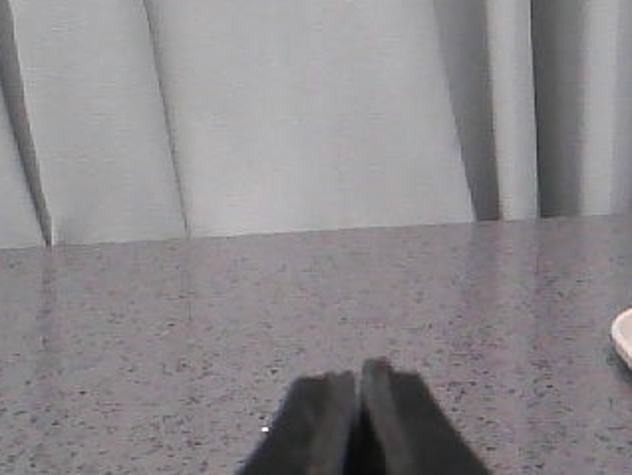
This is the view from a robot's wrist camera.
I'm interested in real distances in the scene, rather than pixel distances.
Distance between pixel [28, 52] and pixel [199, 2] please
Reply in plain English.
roughly 107 millimeters
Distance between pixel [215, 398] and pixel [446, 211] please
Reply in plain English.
roughly 274 millimeters
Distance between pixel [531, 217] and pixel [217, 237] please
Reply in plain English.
roughly 209 millimeters
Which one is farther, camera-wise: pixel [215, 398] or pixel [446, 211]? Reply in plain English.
Probably pixel [446, 211].
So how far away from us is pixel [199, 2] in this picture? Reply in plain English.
Looks like 609 millimeters.
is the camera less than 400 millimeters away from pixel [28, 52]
no
